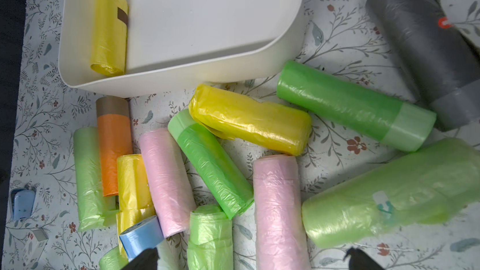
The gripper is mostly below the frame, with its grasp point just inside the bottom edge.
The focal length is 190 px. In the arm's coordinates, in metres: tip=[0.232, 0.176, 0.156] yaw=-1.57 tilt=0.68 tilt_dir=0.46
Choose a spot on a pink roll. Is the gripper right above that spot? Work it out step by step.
Pink roll: pixel (281, 228)
Going straight down, the gripper lands at: (292, 218)
Offset right in the picture ≈ -0.011 m
Offset up in the picture ≈ -0.010 m
Picture right, in the arm's axes = (cos(yaw), sin(yaw)) = (cos(-1.57), sin(-1.57)) = (0.001, -1.000)
Picture up, in the arm's axes = (-sin(yaw), cos(yaw)) = (1.000, 0.001)
Move = offset right × picture right + offset up × picture up = -0.011 × (0.001, -1.000) + (-0.010) × (1.000, 0.001) = (-0.010, 0.011) m
New position = tip + move = (0.232, 0.176) + (-0.010, 0.011) = (0.222, 0.187) m
Length of the move = √((-0.010)² + 0.011²) = 0.015 m
Lined up (within 0.02 m)? 0.015 < 0.02, so yes
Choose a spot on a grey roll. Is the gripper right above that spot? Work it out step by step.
Grey roll: pixel (435, 56)
Going straight down, the gripper lands at: (292, 218)
Offset right in the picture ≈ 0.129 m
Offset up in the picture ≈ 0.138 m
Picture right, in the arm's axes = (cos(yaw), sin(yaw)) = (cos(-1.57), sin(-1.57)) = (0.001, -1.000)
Picture up, in the arm's axes = (-sin(yaw), cos(yaw)) = (1.000, 0.001)
Move = offset right × picture right + offset up × picture up = 0.129 × (0.001, -1.000) + 0.138 × (1.000, 0.001) = (0.138, -0.129) m
New position = tip + move = (0.232, 0.176) + (0.138, -0.129) = (0.370, 0.047) m
Length of the move = √(0.138² + (-0.129)²) = 0.189 m
Lined up (within 0.02 m)? 0.189 ≥ 0.02, so no
